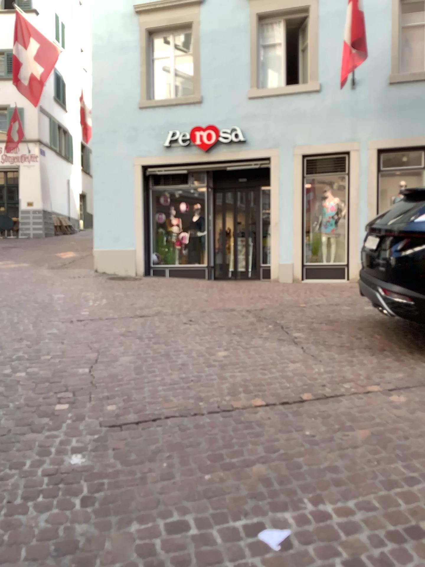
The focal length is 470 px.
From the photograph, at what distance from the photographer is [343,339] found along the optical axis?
4836 millimetres

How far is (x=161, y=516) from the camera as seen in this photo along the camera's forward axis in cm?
210

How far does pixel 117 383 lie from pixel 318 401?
154 cm

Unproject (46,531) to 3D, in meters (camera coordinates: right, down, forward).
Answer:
(-0.72, 1.07, 2.01)

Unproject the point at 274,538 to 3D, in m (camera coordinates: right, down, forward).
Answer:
(0.25, 1.06, 1.94)

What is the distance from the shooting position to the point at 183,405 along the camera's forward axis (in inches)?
130

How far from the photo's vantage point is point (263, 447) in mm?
2699

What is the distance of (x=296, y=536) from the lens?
1958 mm

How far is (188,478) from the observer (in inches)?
94.4

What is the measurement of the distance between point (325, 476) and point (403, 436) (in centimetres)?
69

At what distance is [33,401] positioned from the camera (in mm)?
3340

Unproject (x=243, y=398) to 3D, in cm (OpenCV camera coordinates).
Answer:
(22, 85, 340)

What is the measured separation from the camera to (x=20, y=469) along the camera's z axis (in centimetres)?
247

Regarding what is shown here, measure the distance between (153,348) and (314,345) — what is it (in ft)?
5.23

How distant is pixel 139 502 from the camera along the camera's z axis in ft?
7.23

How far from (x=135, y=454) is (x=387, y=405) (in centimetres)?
175
